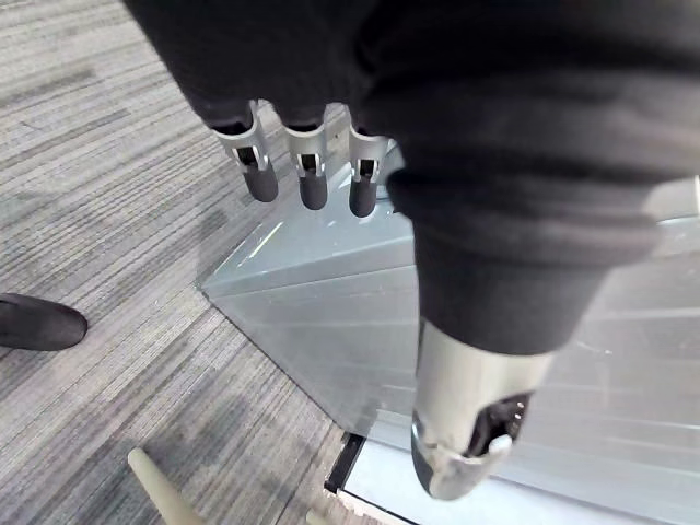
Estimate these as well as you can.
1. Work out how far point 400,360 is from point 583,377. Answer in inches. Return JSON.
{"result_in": 7.6}
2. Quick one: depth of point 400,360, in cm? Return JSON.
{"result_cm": 41.1}
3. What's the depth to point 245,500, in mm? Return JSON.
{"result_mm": 612}
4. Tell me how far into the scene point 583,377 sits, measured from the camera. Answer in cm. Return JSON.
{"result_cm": 27.4}
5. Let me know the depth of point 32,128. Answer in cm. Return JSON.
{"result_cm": 48.3}
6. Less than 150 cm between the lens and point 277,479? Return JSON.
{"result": true}
